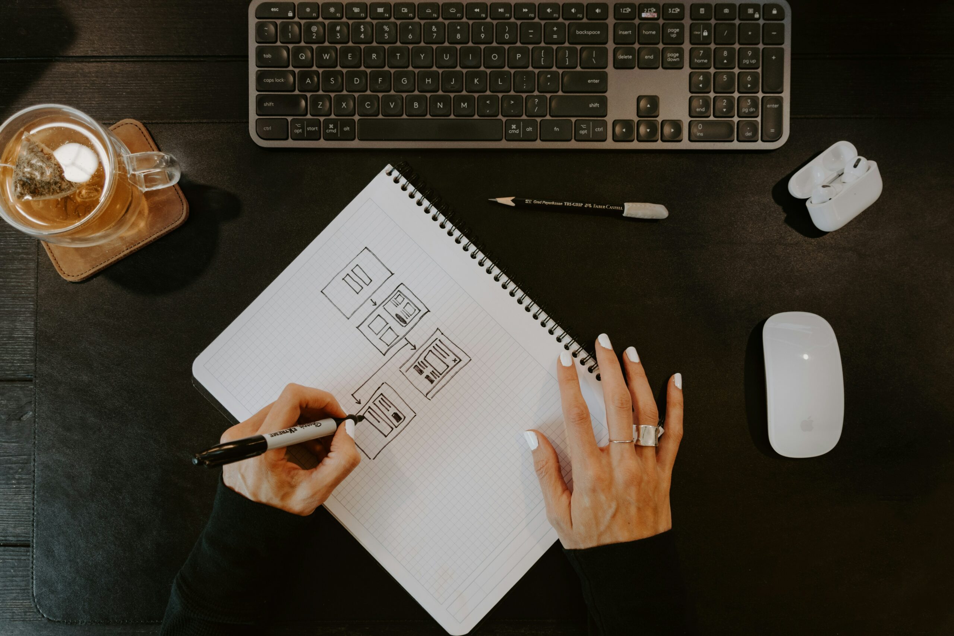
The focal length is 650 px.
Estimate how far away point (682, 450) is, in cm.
53.6
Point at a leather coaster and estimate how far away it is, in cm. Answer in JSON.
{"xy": [138, 234], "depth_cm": 52.8}
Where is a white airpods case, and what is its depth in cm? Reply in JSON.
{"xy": [831, 174], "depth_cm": 51.8}
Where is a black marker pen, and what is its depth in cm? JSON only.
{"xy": [268, 442], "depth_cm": 44.3}
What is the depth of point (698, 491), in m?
0.535
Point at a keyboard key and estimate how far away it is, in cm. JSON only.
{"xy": [430, 130], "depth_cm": 52.3}
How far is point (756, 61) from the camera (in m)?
0.517
